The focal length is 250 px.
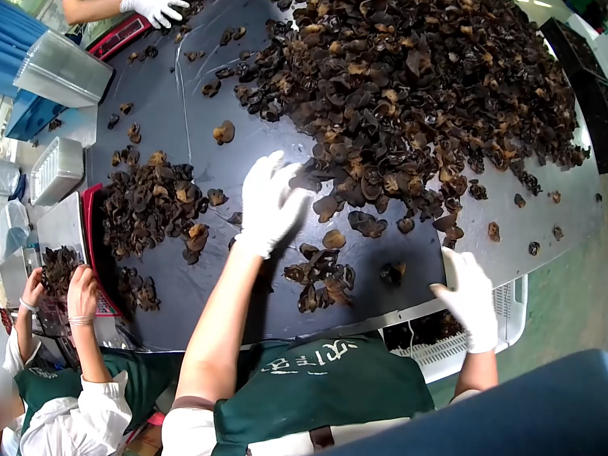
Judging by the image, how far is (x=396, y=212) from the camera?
42.0 centimetres

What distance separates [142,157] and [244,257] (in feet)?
1.26

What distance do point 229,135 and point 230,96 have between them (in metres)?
0.09

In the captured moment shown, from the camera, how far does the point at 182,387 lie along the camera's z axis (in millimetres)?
252

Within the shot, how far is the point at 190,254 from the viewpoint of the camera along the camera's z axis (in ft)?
1.45

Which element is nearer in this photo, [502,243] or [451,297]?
[451,297]

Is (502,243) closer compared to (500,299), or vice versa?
(502,243)

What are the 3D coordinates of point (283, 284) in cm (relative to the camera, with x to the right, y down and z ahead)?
(-3.7, 10.2, 44.2)

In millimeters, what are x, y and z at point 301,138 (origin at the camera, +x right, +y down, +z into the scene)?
(-5, -162, 431)

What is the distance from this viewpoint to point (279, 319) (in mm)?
444

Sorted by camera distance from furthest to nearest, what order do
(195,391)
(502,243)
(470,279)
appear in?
(502,243)
(470,279)
(195,391)

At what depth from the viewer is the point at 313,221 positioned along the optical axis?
42.9cm

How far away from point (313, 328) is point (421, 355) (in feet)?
2.04

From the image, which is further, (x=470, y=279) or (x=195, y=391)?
(x=470, y=279)

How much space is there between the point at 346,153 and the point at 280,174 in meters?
0.11

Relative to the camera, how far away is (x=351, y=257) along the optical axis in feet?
1.41

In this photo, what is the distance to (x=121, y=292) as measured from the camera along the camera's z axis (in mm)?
475

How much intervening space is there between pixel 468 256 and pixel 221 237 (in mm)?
439

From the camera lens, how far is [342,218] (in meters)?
0.43

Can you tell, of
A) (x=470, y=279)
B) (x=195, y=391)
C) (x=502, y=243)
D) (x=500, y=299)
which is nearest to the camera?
(x=195, y=391)

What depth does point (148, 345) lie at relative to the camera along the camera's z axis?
474mm

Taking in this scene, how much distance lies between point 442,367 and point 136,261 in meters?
0.97

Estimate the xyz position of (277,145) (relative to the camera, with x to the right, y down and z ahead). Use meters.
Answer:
(-0.047, -0.151, 0.434)
